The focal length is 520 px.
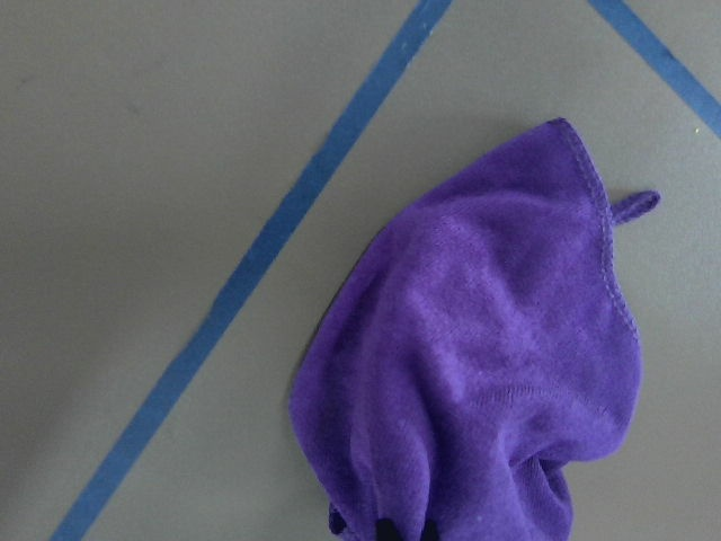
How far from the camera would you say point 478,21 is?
0.641ft

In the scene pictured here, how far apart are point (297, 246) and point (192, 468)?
9.7 centimetres

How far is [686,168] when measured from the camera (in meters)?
0.226

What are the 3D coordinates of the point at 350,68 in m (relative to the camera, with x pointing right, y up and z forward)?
(-0.004, 0.073, 0.189)

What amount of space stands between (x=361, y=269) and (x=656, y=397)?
15.8 centimetres

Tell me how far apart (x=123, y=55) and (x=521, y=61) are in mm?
144

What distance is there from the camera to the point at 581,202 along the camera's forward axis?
196 millimetres

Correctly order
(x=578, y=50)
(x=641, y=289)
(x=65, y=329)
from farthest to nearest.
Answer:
1. (x=641, y=289)
2. (x=578, y=50)
3. (x=65, y=329)

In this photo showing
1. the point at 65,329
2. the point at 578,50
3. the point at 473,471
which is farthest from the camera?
the point at 578,50

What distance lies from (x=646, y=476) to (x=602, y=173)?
0.493ft

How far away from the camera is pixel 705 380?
25.0 centimetres

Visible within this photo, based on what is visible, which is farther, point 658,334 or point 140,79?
point 658,334

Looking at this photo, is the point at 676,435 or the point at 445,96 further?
the point at 676,435

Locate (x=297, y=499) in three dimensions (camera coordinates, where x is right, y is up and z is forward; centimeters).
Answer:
(-2.6, -9.6, 21.5)

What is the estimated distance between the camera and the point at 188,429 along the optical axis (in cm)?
20.1

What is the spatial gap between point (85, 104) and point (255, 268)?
0.258 feet

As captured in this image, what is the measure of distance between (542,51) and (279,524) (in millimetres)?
218

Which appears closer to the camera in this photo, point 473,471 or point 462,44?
point 473,471

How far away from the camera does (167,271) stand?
0.617 ft

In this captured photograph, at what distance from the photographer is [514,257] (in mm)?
193

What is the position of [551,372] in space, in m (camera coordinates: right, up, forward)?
(0.072, -0.039, 0.197)

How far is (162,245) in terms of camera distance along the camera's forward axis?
0.186 metres

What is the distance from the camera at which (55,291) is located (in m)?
0.182
